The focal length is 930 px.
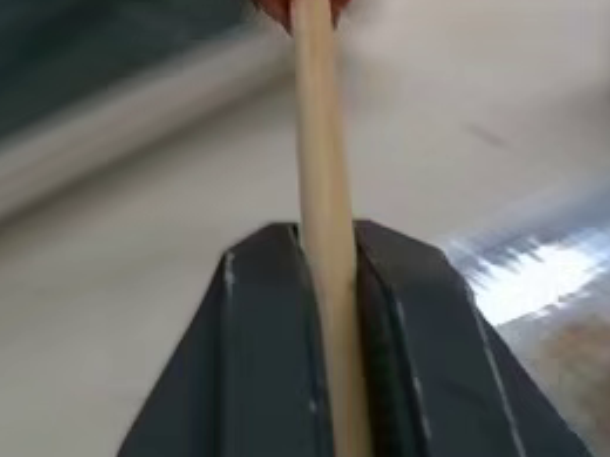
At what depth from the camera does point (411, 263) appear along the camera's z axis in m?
0.083

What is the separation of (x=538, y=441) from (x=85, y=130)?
316mm

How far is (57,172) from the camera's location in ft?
1.185

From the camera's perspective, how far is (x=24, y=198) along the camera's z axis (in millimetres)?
360

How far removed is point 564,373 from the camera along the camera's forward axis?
0.325 meters

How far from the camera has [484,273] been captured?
36.4 centimetres

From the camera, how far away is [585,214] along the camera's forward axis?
1.290ft

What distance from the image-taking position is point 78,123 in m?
0.357

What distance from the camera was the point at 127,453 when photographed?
0.218 feet

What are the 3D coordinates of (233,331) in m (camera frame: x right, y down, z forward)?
(-0.006, 0.008, 0.072)

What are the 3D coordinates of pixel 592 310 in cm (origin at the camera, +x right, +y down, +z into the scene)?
(10.5, 3.0, 35.0)

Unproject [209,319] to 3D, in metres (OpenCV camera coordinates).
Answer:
(-0.008, 0.007, 0.077)

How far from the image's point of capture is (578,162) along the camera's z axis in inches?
16.65
